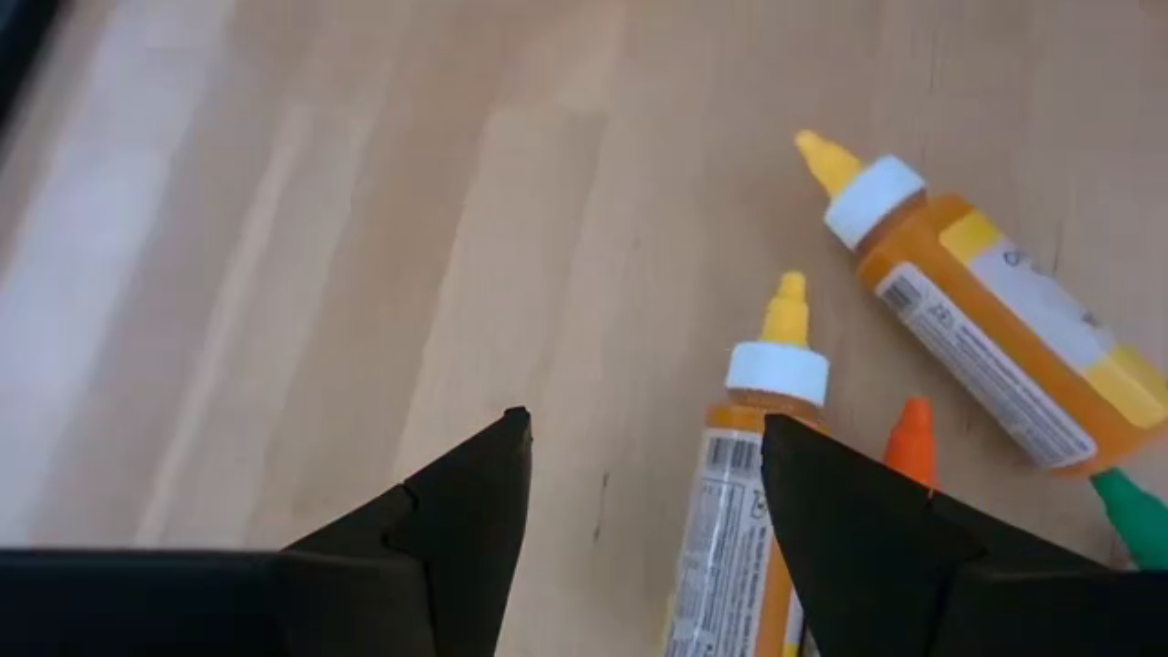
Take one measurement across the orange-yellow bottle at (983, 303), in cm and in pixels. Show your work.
Real span ≈ 11.7 cm
Opposite edges: (813, 133), (1131, 451)
Apparent span = √((1131 - 813)² + (451 - 133)²) = 450 px
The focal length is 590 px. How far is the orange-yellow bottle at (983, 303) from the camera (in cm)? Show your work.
Distance from the camera = focal length × real span / apparent span = 590 × 11.7 / 450 = 15.3 cm
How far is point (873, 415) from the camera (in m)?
0.178
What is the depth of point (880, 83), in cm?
20.4
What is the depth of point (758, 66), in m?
0.215
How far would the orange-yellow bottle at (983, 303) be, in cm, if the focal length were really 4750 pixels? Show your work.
Distance from the camera = focal length × real span / apparent span = 4750 × 11.7 / 450 = 123.5 cm
